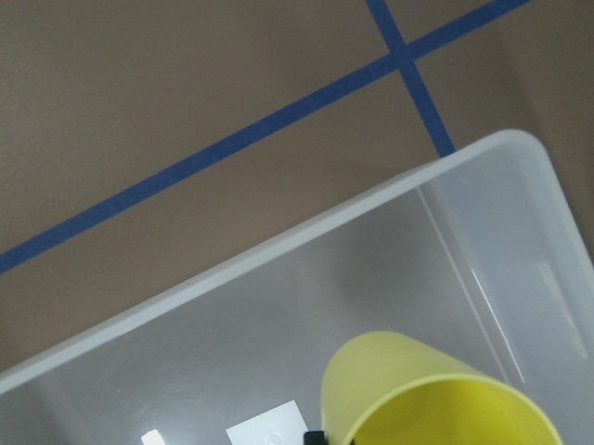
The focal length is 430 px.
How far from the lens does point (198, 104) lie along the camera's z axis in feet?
0.791

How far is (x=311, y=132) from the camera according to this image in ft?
0.807

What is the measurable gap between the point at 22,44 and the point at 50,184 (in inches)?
3.00

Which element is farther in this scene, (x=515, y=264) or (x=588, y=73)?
(x=588, y=73)

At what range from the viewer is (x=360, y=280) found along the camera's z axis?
0.836ft

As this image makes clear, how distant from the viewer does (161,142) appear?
0.242 meters

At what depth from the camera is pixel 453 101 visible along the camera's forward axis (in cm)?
24.9

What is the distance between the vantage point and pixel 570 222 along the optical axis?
0.507ft

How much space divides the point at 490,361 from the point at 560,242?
13.0 cm

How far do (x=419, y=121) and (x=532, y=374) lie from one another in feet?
0.554

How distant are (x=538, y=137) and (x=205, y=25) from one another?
20.2cm

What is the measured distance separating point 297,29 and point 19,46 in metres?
0.152

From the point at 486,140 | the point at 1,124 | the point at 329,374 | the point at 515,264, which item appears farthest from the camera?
the point at 1,124

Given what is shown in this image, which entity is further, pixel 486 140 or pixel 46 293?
pixel 46 293

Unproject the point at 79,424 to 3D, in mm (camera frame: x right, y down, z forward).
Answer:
(-129, 118, 254)

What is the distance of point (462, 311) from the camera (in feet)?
0.852

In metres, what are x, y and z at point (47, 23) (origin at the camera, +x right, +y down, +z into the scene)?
(-0.135, -0.109, 0.233)

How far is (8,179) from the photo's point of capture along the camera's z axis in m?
0.239

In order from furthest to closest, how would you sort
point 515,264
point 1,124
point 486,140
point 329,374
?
point 1,124 → point 515,264 → point 329,374 → point 486,140

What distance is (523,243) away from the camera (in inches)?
7.48

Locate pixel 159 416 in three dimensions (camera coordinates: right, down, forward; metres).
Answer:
(-0.082, 0.114, 0.256)

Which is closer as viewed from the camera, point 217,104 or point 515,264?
point 515,264

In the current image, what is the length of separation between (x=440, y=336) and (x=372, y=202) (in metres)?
0.146
